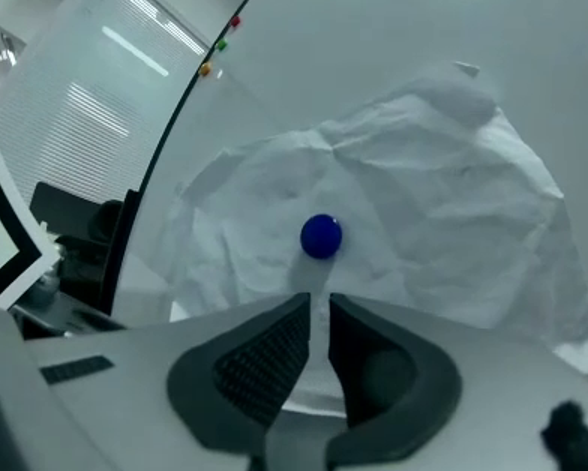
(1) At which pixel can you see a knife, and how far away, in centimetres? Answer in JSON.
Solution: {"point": null, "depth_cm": null}
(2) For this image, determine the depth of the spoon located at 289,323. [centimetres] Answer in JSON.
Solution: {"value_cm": null}
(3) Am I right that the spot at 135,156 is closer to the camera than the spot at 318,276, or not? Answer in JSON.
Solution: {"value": false}
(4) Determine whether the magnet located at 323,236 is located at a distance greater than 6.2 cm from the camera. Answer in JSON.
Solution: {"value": true}
